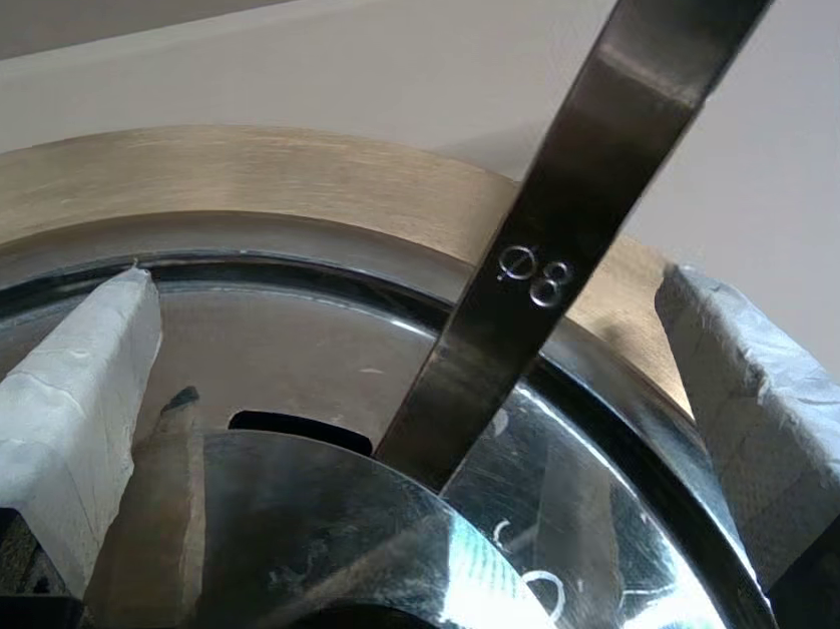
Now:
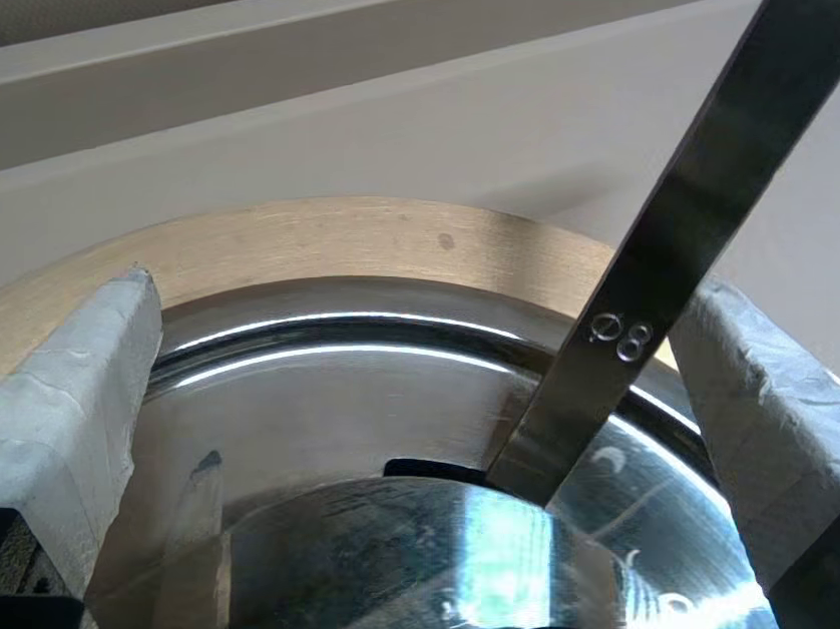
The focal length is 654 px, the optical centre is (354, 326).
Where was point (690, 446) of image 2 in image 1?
[582, 400]
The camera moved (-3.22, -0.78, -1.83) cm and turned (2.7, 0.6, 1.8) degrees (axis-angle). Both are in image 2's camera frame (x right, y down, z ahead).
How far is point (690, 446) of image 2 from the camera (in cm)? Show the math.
Same point in image 1: (582, 400)
Lens distortion: small
With the camera's turn undone = (582, 400) rotated by (-2.7, -0.6, -1.8) degrees = (578, 424)
Parallax in x = 578 - 690 = -112 px
Pixels from centre = 578 - 354 = 224 px
Depth = (focal length * move right - pixels from centre * move ahead) / parallax = (654 * (-3.22) - 224 * (-1.83)) / (-112) = (-2105.88 - (-409.92)) / (-112) = -1695.96 / (-112) = 15.1 cm
